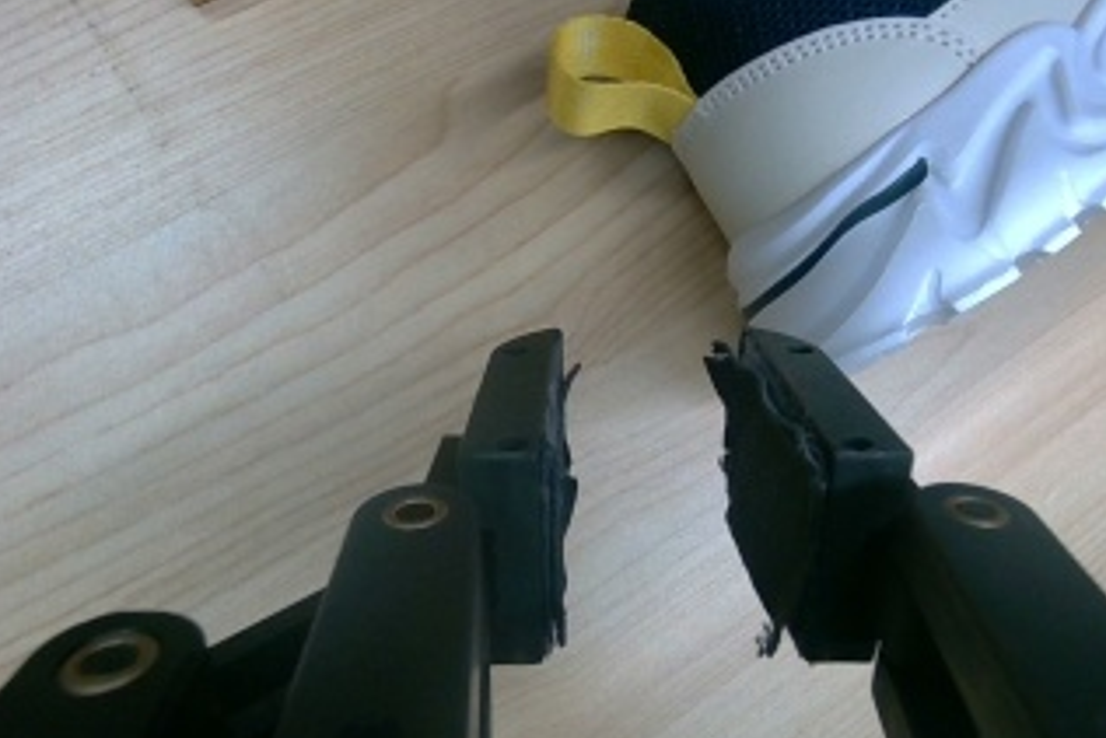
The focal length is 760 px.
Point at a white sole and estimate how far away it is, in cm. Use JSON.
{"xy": [1027, 148], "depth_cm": 14.8}
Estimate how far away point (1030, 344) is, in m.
0.231
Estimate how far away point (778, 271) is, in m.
0.165
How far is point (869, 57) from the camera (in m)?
0.151
